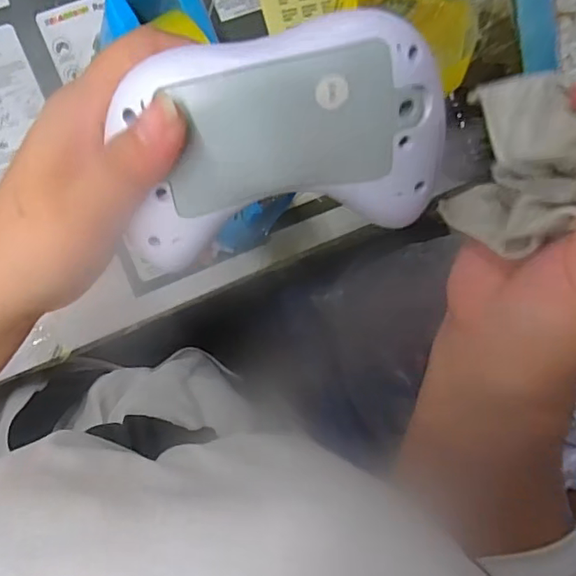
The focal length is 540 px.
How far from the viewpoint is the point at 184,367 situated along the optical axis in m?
0.382

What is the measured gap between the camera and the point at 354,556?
0.172m

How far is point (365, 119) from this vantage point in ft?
0.553

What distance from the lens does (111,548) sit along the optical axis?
15.1 cm

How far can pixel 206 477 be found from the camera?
0.194 m

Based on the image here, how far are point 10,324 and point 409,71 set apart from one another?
16.0 centimetres

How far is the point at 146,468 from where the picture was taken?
193mm

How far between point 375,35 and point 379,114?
22 mm

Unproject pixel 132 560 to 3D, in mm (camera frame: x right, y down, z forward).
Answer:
(-46, 80, 150)

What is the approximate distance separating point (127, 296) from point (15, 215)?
10.95 inches

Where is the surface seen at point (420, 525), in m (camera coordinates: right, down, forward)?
(0.042, 0.080, 0.188)

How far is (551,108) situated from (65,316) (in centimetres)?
36.0

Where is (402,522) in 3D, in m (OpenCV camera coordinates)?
(0.036, 0.078, 0.186)

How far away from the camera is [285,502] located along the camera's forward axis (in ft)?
0.605

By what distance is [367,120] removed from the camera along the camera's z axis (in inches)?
6.65

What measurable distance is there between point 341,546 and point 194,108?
0.142 meters

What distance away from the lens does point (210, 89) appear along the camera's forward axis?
154mm

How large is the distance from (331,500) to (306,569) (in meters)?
0.028
